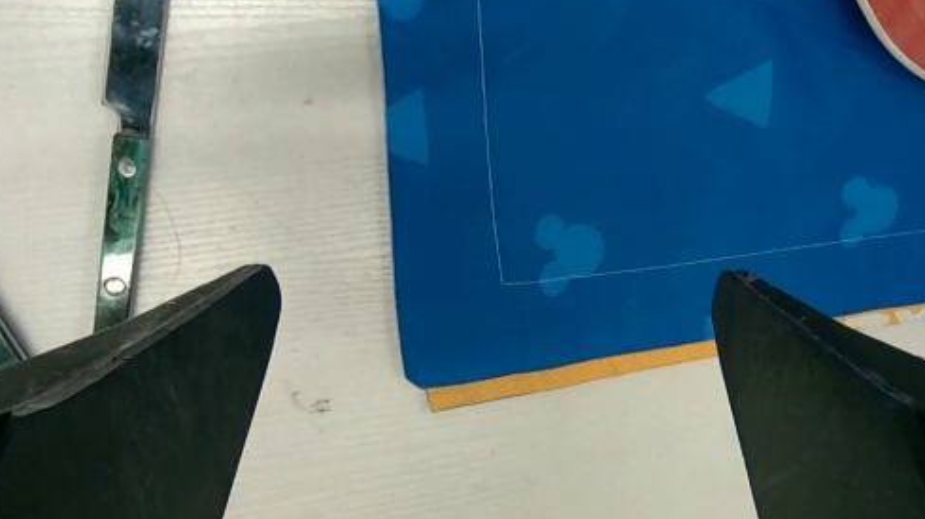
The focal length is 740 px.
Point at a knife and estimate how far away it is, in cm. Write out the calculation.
Position in the image: (136, 76)
Endpoints: (108, 60), (159, 66)
Size in pixels = √((159 - 108)² + (66 - 60)²) = 51 px
True size ≈ 1.7 cm
Distance from the camera = focal length × true size / size in pixels = 740 × 1.7 / 51 = 24.7 cm
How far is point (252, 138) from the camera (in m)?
0.28
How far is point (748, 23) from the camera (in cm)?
32.3
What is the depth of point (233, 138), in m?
0.28
